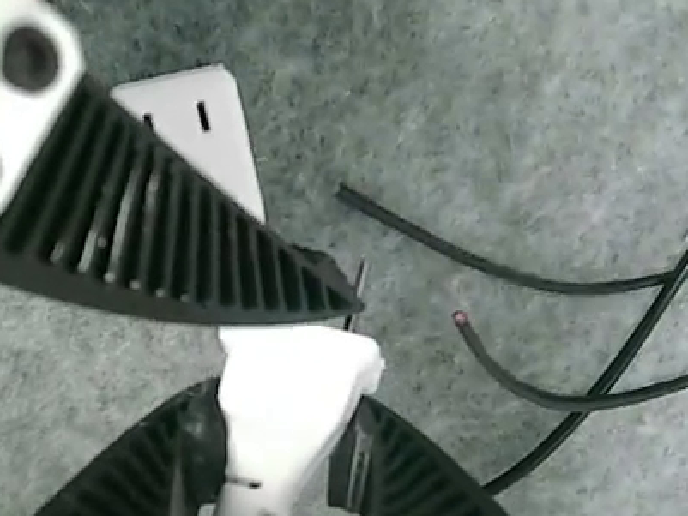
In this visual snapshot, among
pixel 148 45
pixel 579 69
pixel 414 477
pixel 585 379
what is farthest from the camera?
pixel 585 379

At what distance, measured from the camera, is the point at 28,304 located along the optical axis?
20.0cm

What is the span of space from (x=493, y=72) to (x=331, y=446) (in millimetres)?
133

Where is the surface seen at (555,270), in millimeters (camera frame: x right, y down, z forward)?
(62, 4, 228)

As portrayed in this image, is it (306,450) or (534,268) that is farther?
(534,268)

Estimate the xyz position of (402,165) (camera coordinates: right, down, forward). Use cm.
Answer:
(1.6, -2.5, 21.3)

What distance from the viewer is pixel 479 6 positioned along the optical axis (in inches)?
8.17

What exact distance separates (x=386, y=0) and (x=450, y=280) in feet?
0.253

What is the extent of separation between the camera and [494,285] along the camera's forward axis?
0.740ft

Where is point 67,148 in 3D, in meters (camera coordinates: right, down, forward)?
(-0.025, -0.010, 0.072)

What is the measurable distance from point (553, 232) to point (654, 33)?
0.060 metres

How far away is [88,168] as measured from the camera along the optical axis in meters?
0.073

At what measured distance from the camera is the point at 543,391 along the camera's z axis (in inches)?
9.24

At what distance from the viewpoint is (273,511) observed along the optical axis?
10.9cm

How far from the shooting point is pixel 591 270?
0.231 metres

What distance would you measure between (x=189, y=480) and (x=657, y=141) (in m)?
0.176

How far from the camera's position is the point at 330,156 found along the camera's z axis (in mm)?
208

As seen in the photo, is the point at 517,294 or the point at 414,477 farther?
the point at 517,294

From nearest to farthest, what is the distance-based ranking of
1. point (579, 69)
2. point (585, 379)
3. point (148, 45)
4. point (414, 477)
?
point (414, 477) < point (148, 45) < point (579, 69) < point (585, 379)

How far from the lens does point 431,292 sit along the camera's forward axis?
222mm

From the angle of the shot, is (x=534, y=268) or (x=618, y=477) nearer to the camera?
(x=534, y=268)

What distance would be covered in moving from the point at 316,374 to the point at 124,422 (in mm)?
120
